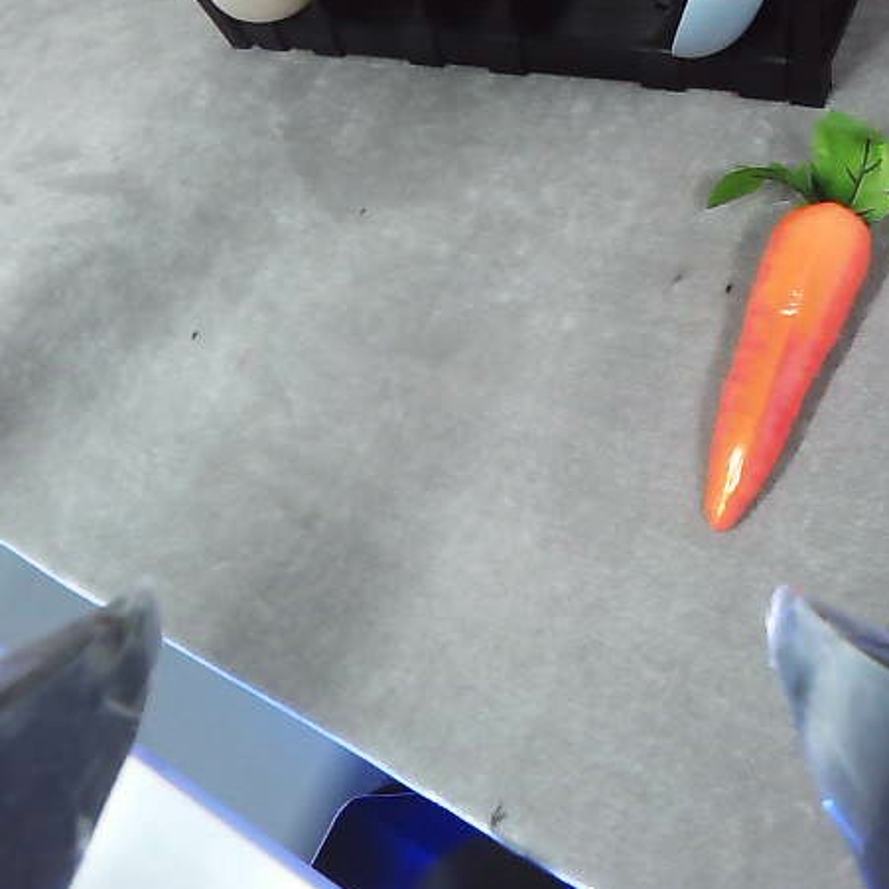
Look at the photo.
### In the image from the wrist camera, what shift lines the gripper up on the rack seen at [604, 24]?
Options: right: 2.8in, up: 4.2in | left: 2.8in, up: 4.2in | right: 2.8in, down: 4.2in | left: 2.8in, down: 4.2in
right: 2.8in, up: 4.2in

### Check whether the carrot seen at [815, 265] sits less than 20in away from the jaw tips.
Options: No | Yes
Yes

### Depth estimate for the rack seen at [604, 24], please.
Options: 34.4in | 19.1in
19.1in

